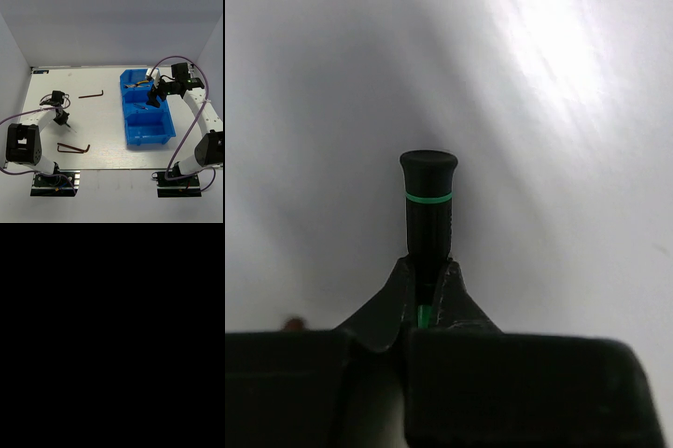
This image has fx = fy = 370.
In the actual world, the green-black screwdriver at (428, 201) is how far from point (494, 137)? (Unit: cm) Roughly is fine. Don't use digits.
Answer:
three centimetres
Say the depth of point (672, 107). (Unit: cm) Roughly is fine. Don't use digits.
Answer:
thirteen centimetres
Tell me the distance from the viewpoint to the green-black screwdriver at (428, 201). (Unit: cm) Roughly is fine. Don't use digits.
Answer:
thirteen centimetres
What distance is point (496, 97) from the camera at? (Unit: cm) Roughly is fine. Don't use digits.
Answer:
twelve centimetres
Please report the distance between the lens and point (309, 117). (Unit: cm) Roughly is fine. Don't use digits.
Answer:
thirteen centimetres
Is point (465, 125) more than 5 centimetres from where the picture was taken? (yes/no)
Answer:
yes
Please estimate how far point (401, 172) lies from point (672, 107). (Unit: cm) Roughly is fine. Don't use digits.
Answer:
ten centimetres
So how far away from us is point (568, 90) in this picture? (Unit: cm) Roughly is fine. Don't use digits.
Answer:
twelve centimetres
